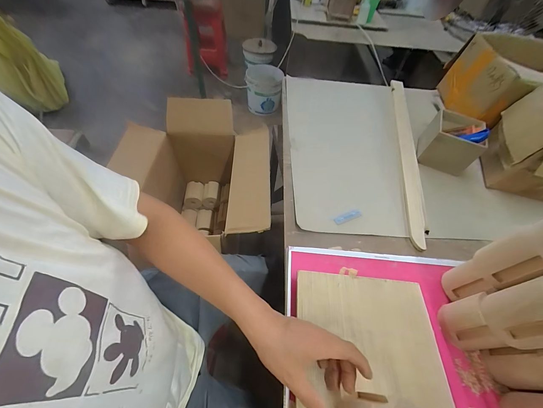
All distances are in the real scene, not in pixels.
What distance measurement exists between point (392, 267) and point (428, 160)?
0.374m

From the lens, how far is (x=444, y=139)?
63.0 cm

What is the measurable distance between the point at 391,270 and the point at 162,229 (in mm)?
459

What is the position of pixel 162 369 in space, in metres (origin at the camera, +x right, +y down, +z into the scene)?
(-0.148, 0.224, 0.318)

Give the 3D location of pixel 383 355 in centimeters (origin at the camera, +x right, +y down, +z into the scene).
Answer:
(18.1, 24.6, 38.1)

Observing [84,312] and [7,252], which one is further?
[84,312]

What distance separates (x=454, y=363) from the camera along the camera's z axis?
407 millimetres

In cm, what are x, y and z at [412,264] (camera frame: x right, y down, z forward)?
(31.0, 13.4, 51.5)

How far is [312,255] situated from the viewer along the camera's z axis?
0.509 metres

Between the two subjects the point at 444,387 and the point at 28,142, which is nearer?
the point at 28,142

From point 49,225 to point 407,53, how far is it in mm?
2186

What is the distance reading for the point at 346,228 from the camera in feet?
1.852

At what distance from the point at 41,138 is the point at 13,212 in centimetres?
7.6

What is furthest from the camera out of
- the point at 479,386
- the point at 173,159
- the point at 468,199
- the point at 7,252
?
the point at 173,159

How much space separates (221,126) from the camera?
894mm

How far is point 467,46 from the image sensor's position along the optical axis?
0.760 meters

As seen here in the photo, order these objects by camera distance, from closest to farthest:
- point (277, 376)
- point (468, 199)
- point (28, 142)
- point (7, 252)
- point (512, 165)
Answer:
point (7, 252)
point (28, 142)
point (277, 376)
point (512, 165)
point (468, 199)

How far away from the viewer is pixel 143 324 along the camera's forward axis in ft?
0.984

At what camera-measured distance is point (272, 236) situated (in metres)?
1.361

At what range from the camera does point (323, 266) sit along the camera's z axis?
1.621 feet

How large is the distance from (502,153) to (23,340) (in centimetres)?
96.2

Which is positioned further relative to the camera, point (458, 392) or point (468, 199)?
point (468, 199)

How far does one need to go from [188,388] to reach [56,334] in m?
0.341
